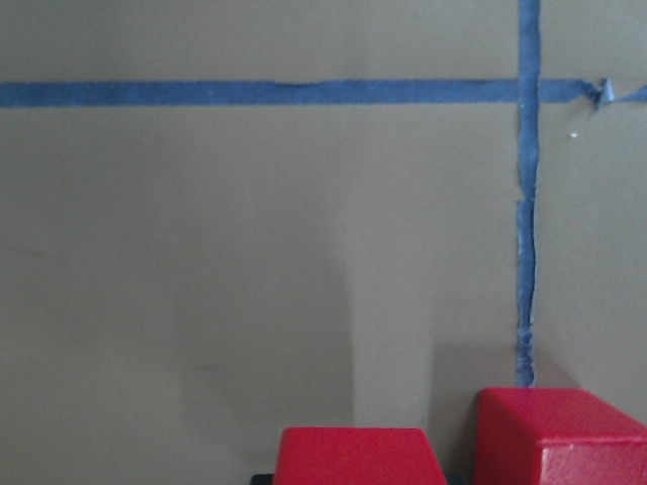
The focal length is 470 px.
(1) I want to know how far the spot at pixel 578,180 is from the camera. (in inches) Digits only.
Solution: 8.3
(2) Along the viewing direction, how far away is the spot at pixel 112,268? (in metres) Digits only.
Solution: 0.199
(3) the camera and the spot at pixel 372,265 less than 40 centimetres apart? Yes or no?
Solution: Yes
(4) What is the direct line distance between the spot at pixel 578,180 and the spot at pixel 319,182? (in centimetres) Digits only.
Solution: 11.6
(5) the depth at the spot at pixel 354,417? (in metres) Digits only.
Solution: 0.210
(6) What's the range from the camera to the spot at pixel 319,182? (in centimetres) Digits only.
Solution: 20.2
